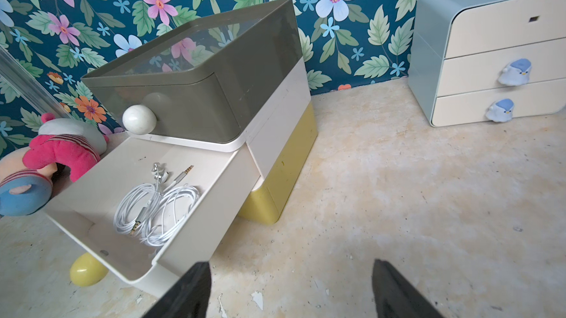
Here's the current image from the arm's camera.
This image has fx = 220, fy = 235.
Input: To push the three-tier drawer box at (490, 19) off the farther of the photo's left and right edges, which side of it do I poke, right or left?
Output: Right.
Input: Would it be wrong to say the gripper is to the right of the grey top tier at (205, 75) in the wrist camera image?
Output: No.
